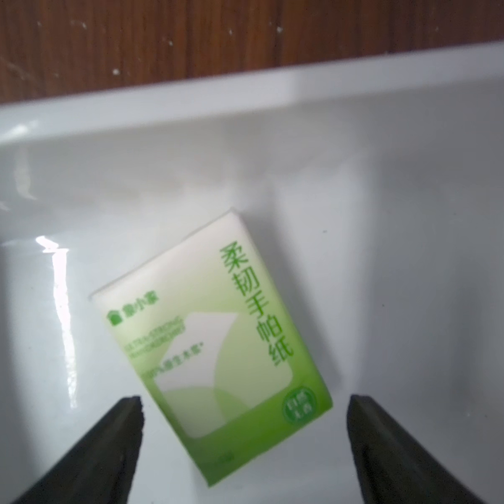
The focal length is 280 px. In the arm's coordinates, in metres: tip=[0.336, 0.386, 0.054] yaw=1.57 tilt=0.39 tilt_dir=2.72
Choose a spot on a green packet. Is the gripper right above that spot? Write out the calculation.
Green packet: at (219, 345)
Spot straight below the gripper: (242, 417)
Gap right in the image ≈ -0.008 m
Gap up in the image ≈ 0.026 m
Image right, in the arm's axes = (cos(yaw), sin(yaw)) = (cos(1.57), sin(1.57)) = (0.001, 1.000)
Image up, in the arm's axes = (-sin(yaw), cos(yaw)) = (-1.000, 0.001)
Move = gap right · image right + gap up · image up = -0.008 · (0.001, 1.000) + 0.026 · (-1.000, 0.001) = (-0.026, -0.008) m
Target = tip + move = (0.336, 0.386) + (-0.026, -0.008) = (0.310, 0.378) m
Length of the move = √((-0.026)² + (-0.008)²) = 0.027 m
Lined up (within 0.02 m)? 0.027 ≥ 0.02, so no
